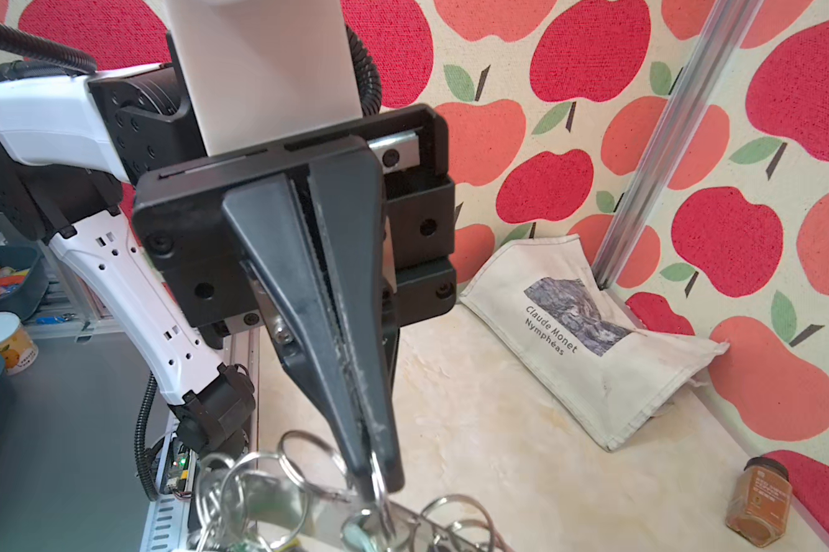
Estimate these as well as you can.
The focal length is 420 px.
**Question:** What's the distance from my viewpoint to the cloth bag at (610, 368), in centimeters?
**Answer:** around 61.9 cm

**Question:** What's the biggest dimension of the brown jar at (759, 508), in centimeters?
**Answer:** around 11.1 cm

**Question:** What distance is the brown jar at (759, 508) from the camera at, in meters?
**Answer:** around 0.509 m

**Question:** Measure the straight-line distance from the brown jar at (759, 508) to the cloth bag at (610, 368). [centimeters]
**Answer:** around 22.1 cm

